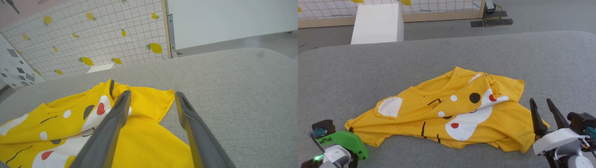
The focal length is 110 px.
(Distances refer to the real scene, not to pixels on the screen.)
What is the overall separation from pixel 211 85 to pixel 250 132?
11.1cm

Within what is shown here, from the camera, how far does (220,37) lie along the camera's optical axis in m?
0.989

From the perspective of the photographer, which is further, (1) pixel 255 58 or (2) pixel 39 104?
(2) pixel 39 104

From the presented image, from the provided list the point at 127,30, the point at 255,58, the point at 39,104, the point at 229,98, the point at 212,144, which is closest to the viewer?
the point at 212,144

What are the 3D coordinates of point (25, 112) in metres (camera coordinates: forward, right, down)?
(0.327, -0.372, 0.088)

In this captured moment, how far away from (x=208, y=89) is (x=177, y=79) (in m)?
0.076

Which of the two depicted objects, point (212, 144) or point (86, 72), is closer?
point (212, 144)

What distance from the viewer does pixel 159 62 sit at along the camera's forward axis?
398mm

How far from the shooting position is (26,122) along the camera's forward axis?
0.825 feet

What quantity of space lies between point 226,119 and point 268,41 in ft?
4.300

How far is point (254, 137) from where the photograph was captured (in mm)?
155

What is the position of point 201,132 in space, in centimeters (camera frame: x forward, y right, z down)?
(7.0, 3.2, 3.0)

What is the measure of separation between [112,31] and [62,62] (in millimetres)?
564

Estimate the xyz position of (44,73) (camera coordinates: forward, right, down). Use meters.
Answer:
(1.084, -1.021, -0.091)

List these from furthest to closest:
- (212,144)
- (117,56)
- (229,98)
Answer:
1. (117,56)
2. (229,98)
3. (212,144)

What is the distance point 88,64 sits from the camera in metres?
1.000

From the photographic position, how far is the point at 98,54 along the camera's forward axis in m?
0.935

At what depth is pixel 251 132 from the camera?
0.526 ft

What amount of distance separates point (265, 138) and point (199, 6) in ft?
3.221

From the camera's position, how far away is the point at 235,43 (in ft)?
3.321

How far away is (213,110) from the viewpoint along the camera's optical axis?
20.1 centimetres

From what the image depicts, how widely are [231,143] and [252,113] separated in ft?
0.219

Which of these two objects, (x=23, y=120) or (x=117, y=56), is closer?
(x=23, y=120)
